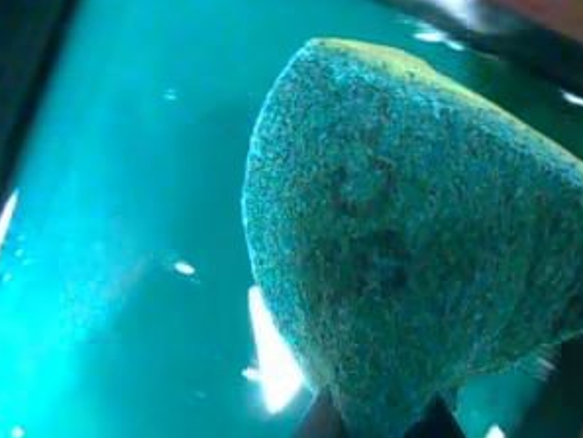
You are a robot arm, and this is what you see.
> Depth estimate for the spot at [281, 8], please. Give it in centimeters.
18.4
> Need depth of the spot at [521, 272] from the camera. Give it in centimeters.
8.6
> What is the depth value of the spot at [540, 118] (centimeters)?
16.8
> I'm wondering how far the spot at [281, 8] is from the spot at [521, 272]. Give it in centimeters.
12.4
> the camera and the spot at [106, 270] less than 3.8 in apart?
no
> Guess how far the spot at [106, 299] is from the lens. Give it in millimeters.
213
